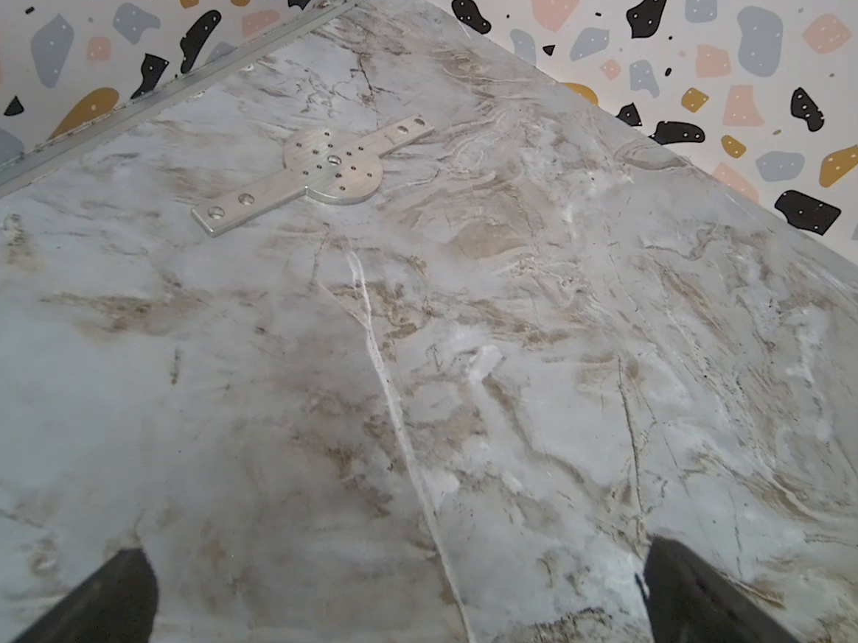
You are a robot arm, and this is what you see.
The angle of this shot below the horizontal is 51°.
